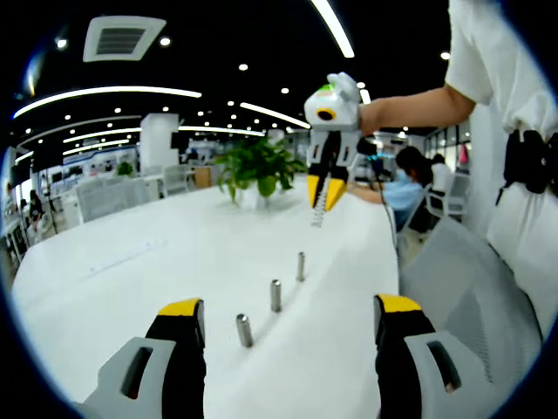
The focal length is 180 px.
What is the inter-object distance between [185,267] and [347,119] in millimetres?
411

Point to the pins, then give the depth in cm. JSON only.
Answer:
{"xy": [275, 295], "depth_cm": 24.4}

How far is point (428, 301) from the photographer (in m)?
0.20

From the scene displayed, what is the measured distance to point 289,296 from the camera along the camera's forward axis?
289mm

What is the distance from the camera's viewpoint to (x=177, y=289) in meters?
0.28

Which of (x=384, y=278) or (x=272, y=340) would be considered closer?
(x=272, y=340)

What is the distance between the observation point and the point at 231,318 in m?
0.23

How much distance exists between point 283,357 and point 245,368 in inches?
1.94

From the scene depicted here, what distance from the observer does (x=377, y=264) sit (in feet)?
1.21

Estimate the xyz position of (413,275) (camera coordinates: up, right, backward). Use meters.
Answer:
(-0.122, 0.252, -0.285)

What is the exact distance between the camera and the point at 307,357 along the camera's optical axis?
0.17 metres

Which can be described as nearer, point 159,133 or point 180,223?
point 180,223

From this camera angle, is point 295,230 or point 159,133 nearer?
point 295,230

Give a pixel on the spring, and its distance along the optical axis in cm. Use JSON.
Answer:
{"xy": [318, 215], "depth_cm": 26.8}

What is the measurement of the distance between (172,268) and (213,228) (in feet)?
0.77

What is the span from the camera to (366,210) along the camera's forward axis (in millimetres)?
776

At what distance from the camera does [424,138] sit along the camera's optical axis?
4657 millimetres

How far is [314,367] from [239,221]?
529 mm

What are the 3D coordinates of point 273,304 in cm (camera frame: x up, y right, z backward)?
(-13.5, -1.8, -25.0)
